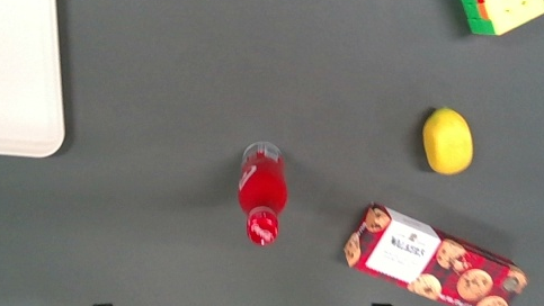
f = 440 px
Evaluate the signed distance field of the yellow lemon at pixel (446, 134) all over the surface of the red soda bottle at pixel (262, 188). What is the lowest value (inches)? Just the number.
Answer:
7
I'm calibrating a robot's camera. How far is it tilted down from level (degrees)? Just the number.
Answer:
71
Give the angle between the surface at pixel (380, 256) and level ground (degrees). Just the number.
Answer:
1
